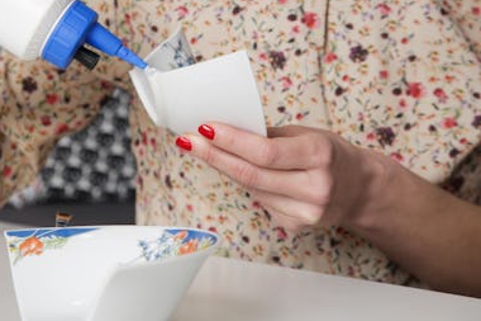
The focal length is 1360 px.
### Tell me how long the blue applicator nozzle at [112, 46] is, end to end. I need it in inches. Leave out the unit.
1.9

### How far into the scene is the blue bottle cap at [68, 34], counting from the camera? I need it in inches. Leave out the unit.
38.1

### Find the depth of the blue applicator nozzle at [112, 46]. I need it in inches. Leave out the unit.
39.2

